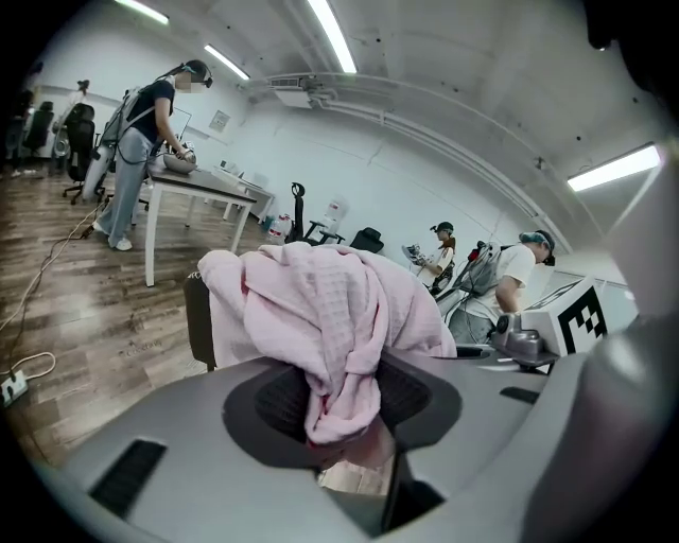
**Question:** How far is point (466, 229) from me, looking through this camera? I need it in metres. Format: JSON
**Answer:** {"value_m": 2.10}

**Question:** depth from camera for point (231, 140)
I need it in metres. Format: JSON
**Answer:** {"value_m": 3.28}

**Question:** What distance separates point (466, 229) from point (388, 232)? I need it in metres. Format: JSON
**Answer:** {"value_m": 1.26}

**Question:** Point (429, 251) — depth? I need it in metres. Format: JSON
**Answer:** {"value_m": 2.31}

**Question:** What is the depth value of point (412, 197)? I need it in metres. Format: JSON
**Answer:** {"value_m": 2.30}

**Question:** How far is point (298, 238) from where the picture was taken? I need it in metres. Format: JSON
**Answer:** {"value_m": 1.83}

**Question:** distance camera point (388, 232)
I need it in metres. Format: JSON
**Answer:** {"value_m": 2.47}

